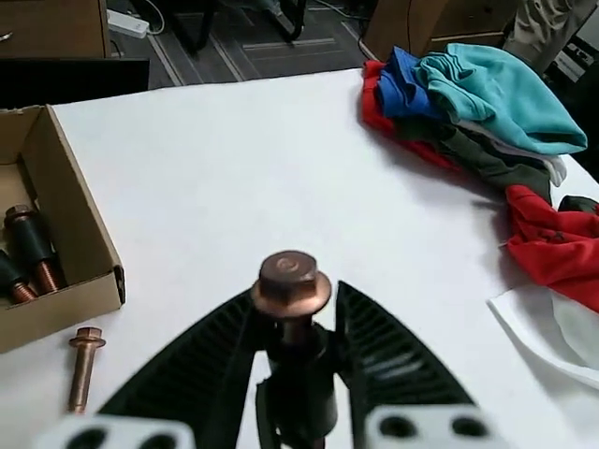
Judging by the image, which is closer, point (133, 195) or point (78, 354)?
point (78, 354)

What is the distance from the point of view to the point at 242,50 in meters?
1.841

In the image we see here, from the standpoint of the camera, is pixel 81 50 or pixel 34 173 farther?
pixel 81 50

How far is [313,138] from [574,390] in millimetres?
325

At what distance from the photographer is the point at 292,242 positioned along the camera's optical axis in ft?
1.201

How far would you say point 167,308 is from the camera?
0.306m

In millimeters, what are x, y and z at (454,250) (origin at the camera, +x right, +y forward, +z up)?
(144, 397, -25)

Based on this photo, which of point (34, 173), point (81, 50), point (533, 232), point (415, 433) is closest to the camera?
point (415, 433)

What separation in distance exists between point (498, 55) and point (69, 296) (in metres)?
0.485

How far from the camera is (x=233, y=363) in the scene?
96mm

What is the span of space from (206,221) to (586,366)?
33.7 centimetres

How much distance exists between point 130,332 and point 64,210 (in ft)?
0.321

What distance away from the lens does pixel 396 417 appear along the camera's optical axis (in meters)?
0.075

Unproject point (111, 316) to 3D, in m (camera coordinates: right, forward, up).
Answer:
(-0.130, 0.293, -0.064)

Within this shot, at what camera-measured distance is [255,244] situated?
0.356 metres

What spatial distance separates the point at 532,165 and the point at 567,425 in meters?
0.241

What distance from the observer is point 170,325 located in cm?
29.9

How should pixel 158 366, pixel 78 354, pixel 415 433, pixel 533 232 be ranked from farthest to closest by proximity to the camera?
pixel 533 232 > pixel 78 354 > pixel 158 366 > pixel 415 433

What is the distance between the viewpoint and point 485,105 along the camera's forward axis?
385 millimetres

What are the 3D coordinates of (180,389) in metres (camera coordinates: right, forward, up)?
(-0.024, 0.086, -0.034)

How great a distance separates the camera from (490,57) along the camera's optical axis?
0.478 meters

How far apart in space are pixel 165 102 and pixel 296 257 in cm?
36.3

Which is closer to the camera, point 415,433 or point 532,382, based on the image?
point 415,433
